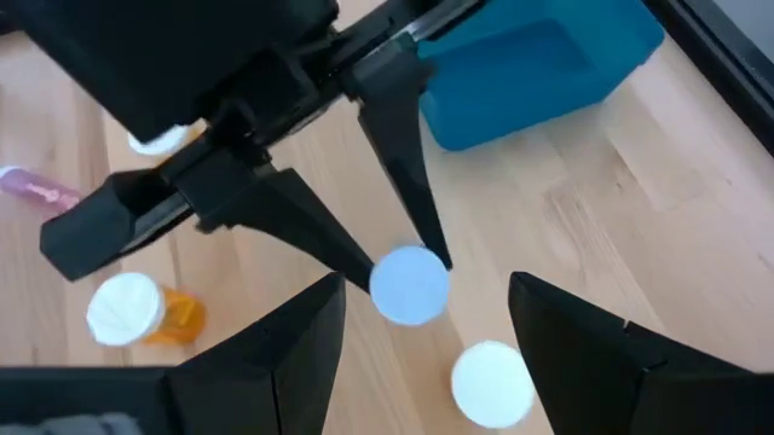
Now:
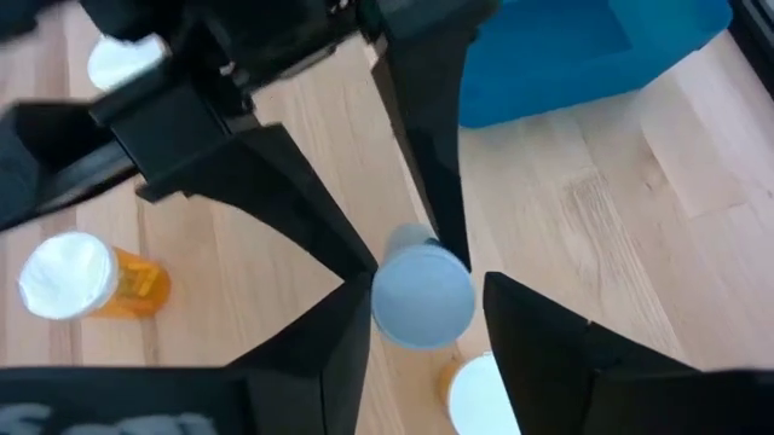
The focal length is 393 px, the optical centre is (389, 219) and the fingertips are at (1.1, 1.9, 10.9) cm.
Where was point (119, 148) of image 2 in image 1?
[180, 197]
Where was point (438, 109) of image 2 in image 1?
[405, 144]
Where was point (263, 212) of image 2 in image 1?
[283, 233]
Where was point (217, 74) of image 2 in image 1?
[243, 138]
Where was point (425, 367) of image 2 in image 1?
[433, 363]
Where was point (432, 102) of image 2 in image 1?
[401, 141]
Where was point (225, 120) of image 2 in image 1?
[252, 169]
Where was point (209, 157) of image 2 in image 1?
[243, 197]
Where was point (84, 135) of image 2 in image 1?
[155, 191]
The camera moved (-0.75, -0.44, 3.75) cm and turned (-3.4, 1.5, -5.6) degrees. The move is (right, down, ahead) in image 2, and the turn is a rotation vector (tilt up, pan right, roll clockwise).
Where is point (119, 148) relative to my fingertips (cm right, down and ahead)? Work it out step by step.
Same point in image 1: (180, 197)
Lens distortion: small
Corrected for the turn = (180, 197) rotated by (3.4, -1.5, 5.6) degrees = (170, 152)
Disparity in x = 170 - 119 = 51 px
Pixels from centre = 170 - 389 = -219 px
Depth = (focal length × move right - pixels from centre × move ahead) / disparity = (393 × (-0.75) - (-219) × 3.75) / 51 = (-294.75 - (-821.25)) / 51 = 526.5 / 51 = 10.3 cm
Right of the camera = (x - centre x) × depth / focal length = (119 - 389) × 10.3 / 393 = -7.1 cm
Down from the camera = (y - centre y) × depth / focal length = (148 - 219) × 10.3 / 393 = -1.9 cm
Offset = (right, down, depth) - fingertips = (-7.1, -1.9, 10.3) - (1.1, 1.9, 10.9) = (-8.2, -3.8, -0.6) cm
Between the fingers? no
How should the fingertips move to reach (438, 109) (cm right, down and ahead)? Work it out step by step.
Same point in image 1: (405, 144)
Lens distortion: small
Corrected for the turn = (405, 144) rotated by (3.4, -1.5, 5.6) degrees = (403, 121)
Disparity in x = 403 - 438 = -35 px
Pixels from centre = 403 - 389 = 14 px
Depth = (focal length × move right - pixels from centre × move ahead) / disparity = (393 × (-0.75) - 14 × 3.75) / (-35) = (-294.75 - 52.5) / (-35) = -347.25 / (-35) = 9.9 cm
Right of the camera = (x - centre x) × depth / focal length = (438 - 389) × 9.9 / 393 = 1.2 cm
Down from the camera = (y - centre y) × depth / focal length = (109 - 219) × 9.9 / 393 = -2.8 cm
Offset = (right, down, depth) - fingertips = (1.2, -2.8, 9.9) - (1.1, 1.9, 10.9) = (0.1, -4.7, -1.0) cm
Between the fingers? no
